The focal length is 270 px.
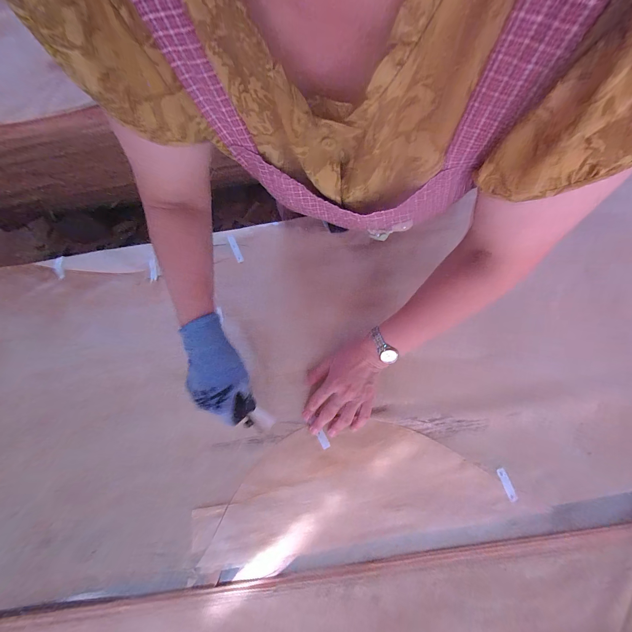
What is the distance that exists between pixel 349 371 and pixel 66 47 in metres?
0.415

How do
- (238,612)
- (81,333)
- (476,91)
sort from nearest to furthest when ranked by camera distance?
(476,91) → (238,612) → (81,333)

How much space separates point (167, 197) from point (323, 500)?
0.494 m

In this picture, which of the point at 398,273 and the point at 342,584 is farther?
the point at 398,273

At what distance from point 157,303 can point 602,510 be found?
79.6cm

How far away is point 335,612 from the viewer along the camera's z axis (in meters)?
0.370

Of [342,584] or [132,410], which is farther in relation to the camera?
[132,410]

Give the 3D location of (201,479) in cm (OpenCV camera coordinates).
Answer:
(-18.1, 25.8, 42.4)

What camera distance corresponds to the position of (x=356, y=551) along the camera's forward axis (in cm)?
39.4

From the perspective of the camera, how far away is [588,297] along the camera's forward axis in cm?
50.9

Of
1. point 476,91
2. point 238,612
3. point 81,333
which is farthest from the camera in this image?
point 81,333

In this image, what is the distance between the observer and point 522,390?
1.488ft

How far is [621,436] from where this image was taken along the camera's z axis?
42.7cm

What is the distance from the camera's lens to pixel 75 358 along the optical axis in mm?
499

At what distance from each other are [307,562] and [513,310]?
0.536 metres

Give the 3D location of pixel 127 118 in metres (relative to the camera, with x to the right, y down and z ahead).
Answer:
(-0.161, -0.168, 0.229)

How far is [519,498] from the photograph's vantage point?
0.407 m

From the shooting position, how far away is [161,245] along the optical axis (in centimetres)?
36.4

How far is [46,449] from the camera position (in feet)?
1.448

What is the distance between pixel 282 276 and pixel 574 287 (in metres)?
0.564

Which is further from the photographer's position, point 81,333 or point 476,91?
point 81,333

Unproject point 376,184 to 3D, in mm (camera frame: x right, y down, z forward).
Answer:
(55, -120, 245)

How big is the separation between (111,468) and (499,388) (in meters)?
0.643
